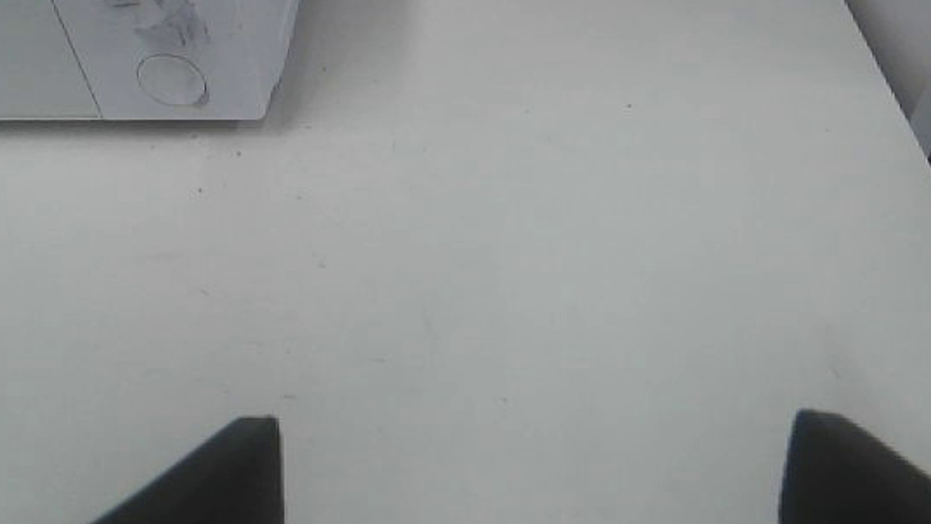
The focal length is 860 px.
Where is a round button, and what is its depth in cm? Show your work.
Pixel: (170, 80)
Edges: (139, 79), (205, 79)
Size in the image = 205 - 139 = 66 px
Actual size: about 3.6 cm
Distance from the camera = focal length * actual size / size in the image = 860 * 3.6 / 66 = 46.9 cm
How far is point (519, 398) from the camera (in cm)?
40.3
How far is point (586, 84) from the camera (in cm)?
56.7
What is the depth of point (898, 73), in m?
0.607
